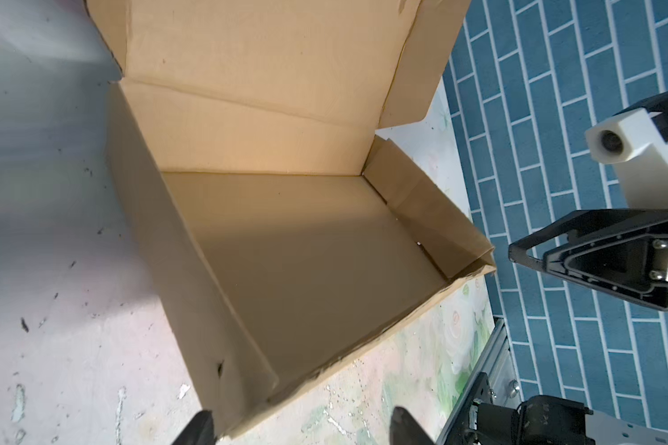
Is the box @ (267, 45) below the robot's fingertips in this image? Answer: No.
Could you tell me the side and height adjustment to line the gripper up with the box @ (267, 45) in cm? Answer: 2.1 centimetres left, 10.6 centimetres up.
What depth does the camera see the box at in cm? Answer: About 18.8 centimetres.
